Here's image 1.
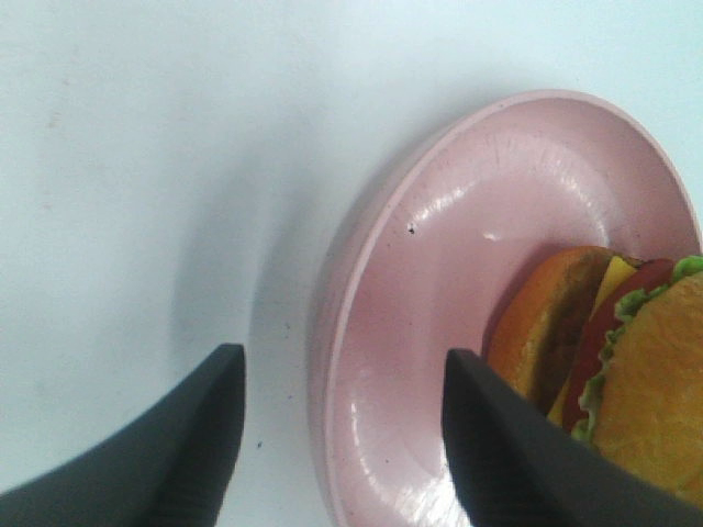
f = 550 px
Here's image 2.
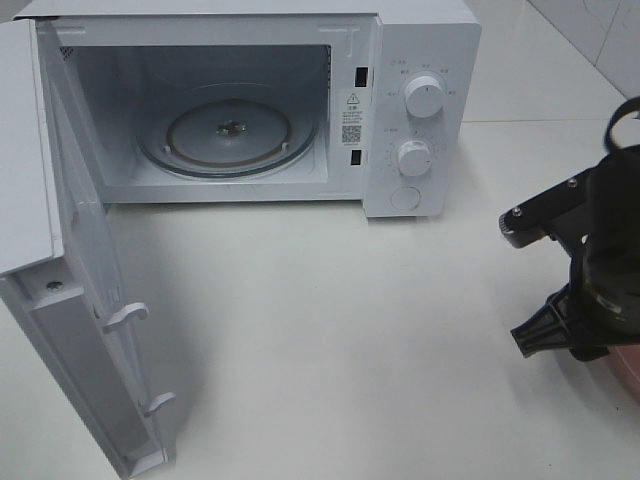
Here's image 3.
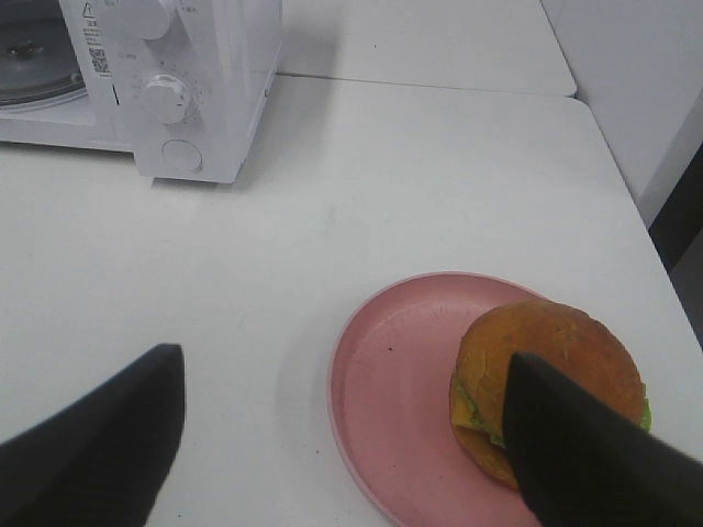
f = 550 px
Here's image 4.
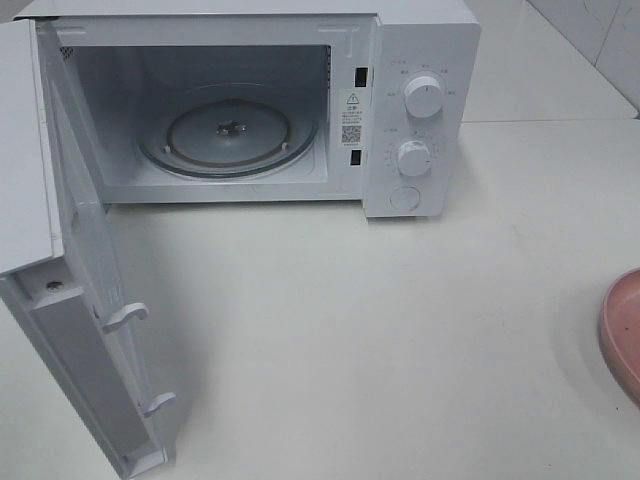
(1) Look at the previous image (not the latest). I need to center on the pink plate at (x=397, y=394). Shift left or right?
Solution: Right, as far as I can tell.
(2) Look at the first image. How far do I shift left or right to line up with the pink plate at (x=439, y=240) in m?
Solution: 0.033 m right, approximately.
